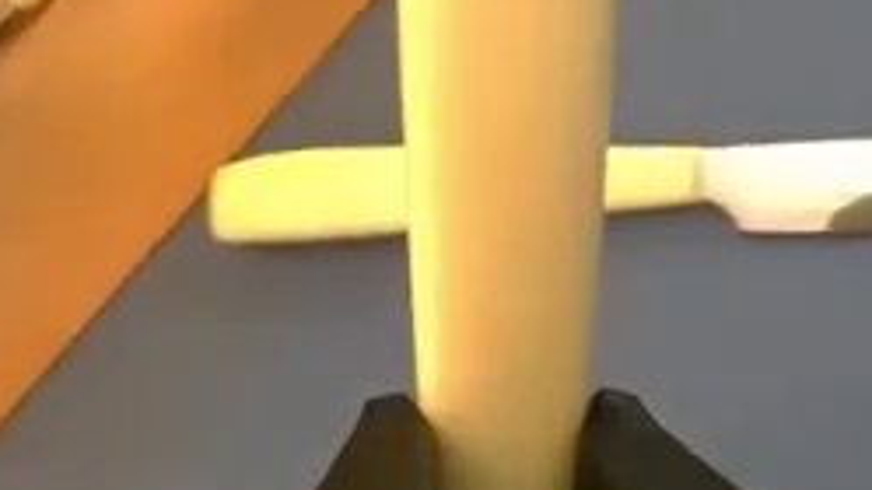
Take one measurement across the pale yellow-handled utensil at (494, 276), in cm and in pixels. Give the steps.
True size ≈ 1.4 cm
Edge pixels: (411, 276), (597, 276)
Apparent size = 597 - 411 = 186 px
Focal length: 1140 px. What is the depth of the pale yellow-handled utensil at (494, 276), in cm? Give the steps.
Distance = focal length · true size / apparent size = 1140 · 1.4 / 186 = 8.6 cm
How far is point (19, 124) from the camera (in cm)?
23.5
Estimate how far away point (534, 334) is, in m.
0.088
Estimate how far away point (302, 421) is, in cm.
24.6
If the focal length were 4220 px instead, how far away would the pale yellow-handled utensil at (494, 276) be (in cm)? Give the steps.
Distance = focal length · true size / apparent size = 4220 · 1.4 / 186 = 31.8 cm
